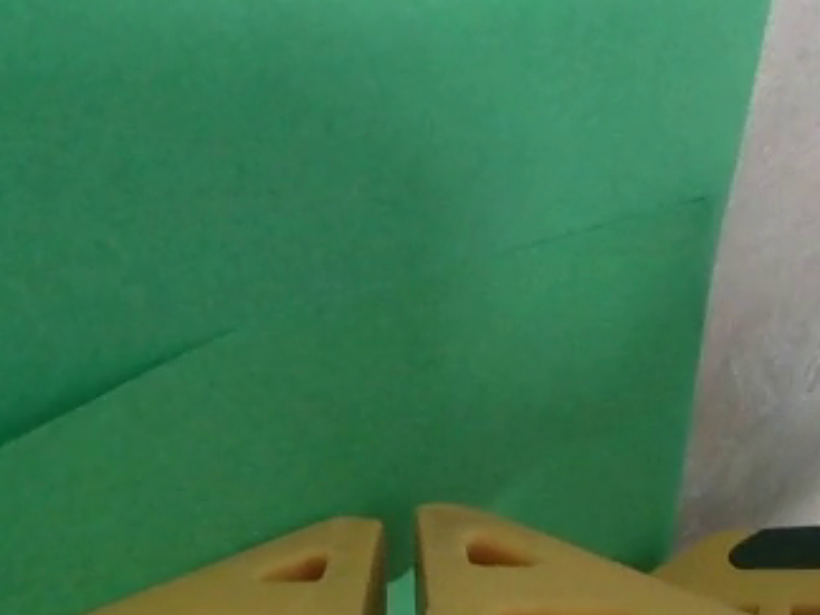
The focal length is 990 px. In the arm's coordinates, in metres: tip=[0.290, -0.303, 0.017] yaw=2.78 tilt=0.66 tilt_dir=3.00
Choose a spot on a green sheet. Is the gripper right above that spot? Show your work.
Green sheet: pixel (173, 34)
Where the gripper would land: (388, 551)
Offset right in the image ~ -0.019 m
Offset up in the image ~ 0.051 m
Image right, in the arm's axes = (cos(yaw), sin(yaw)) = (cos(2.78), sin(2.78)) = (-0.935, 0.354)
Image up, in the arm's axes = (-sin(yaw), cos(yaw)) = (-0.354, -0.935)
Move = offset right * image right + offset up * image up = -0.019 * (-0.935, 0.354) + 0.051 * (-0.354, -0.935) = (0.000, -0.054) m
Goal = tip + move = (0.290, -0.303) + (0.000, -0.054) = (0.290, -0.357) m
Length of the move = sqrt(0.000**2 + (-0.054)**2) = 0.054 m
Lined up (within 0.02 m)? 0.054 >= 0.02, so no
